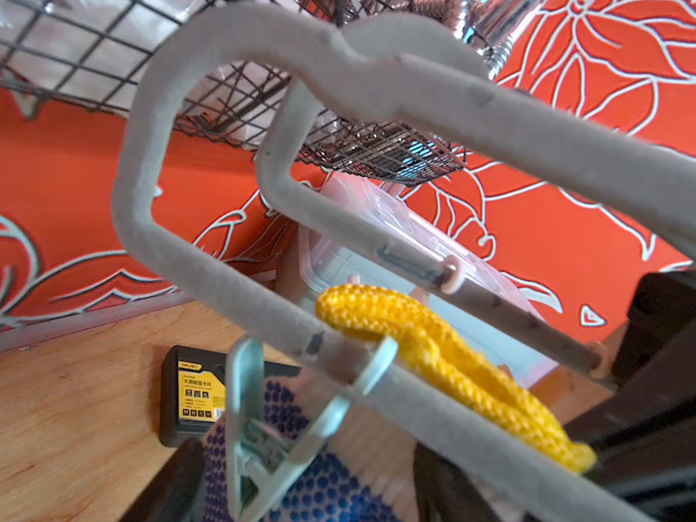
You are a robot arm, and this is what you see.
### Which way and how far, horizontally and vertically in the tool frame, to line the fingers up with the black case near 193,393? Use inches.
4.2 in to the left, then 7.2 in down.

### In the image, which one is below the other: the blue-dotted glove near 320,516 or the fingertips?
The blue-dotted glove near 320,516.

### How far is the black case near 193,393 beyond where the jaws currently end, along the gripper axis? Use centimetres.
About 18.5 cm.

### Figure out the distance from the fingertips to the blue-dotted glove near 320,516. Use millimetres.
About 14 mm.

